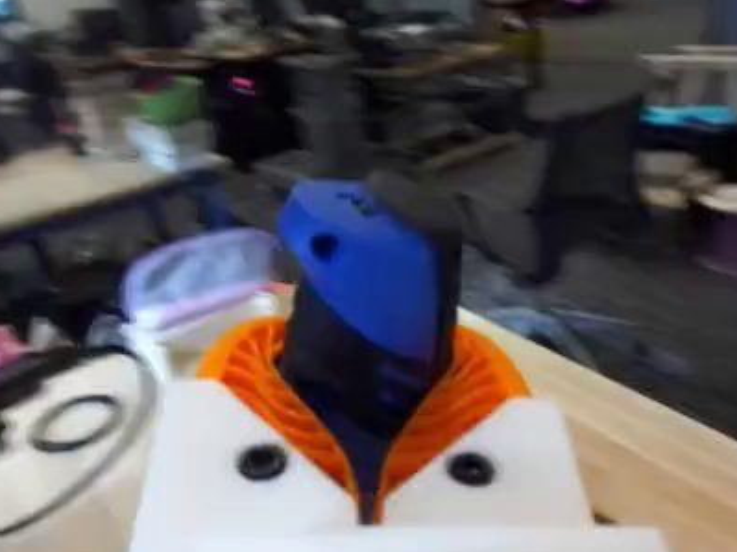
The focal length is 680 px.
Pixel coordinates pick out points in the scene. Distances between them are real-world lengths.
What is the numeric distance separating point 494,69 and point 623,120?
3.37m

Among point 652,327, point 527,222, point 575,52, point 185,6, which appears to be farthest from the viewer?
point 575,52

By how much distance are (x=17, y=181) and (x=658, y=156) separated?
2.99 m

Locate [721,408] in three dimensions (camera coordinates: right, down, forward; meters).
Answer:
(1.108, 0.419, 2.151)

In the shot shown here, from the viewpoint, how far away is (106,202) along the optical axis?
7.366ft

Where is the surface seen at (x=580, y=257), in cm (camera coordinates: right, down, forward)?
(99.6, -8.7, 320.3)

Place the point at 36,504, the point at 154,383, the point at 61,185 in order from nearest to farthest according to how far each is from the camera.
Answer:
1. the point at 36,504
2. the point at 154,383
3. the point at 61,185

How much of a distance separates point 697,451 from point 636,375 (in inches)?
69.76

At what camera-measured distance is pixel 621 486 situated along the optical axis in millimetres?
649

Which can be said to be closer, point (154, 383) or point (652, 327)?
point (154, 383)

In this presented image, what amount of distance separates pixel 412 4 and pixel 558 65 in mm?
1550

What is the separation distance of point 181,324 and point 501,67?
15.181ft

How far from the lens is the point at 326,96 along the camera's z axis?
4.27m

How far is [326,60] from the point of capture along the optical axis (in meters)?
4.24

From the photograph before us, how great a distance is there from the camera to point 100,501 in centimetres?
67.8

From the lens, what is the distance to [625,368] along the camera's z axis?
7.812 ft

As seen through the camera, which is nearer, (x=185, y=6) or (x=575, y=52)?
(x=185, y=6)

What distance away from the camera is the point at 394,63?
4530 mm

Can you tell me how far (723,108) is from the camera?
3.49 m

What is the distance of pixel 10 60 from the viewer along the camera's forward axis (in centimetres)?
348.7

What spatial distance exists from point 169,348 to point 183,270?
13.3 cm

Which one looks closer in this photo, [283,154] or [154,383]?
[154,383]

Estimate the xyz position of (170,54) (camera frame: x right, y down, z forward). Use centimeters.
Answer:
(-139.3, -156.3, 473.0)
